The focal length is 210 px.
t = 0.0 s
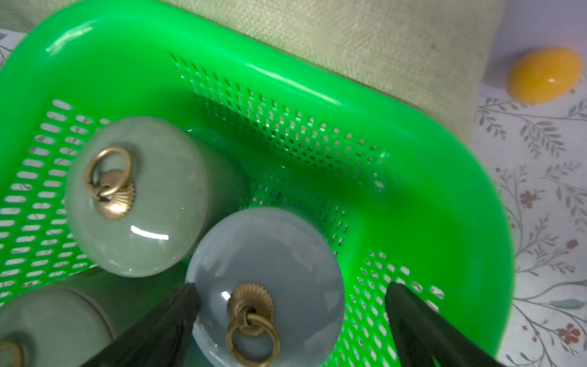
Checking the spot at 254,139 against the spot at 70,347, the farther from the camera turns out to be the spot at 254,139.
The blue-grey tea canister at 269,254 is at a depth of 9.5 cm.
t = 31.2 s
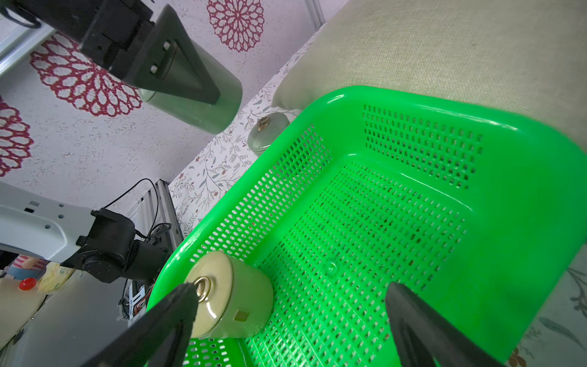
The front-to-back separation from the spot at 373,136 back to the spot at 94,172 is 27.2 cm.
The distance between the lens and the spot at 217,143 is 59.7 cm.
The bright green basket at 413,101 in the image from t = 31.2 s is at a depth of 22.1 cm.
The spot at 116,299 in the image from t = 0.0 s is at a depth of 12.2 cm.
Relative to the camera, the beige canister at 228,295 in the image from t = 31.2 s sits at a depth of 20.7 cm.
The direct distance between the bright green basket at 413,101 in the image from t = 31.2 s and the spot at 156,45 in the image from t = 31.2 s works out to 24.7 cm.
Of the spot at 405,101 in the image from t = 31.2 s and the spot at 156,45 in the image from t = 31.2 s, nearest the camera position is the spot at 156,45 in the image from t = 31.2 s.
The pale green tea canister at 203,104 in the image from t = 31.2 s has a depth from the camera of 22.0 cm.
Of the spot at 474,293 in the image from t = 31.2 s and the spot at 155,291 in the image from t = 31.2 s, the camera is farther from the spot at 155,291 in the image from t = 31.2 s.
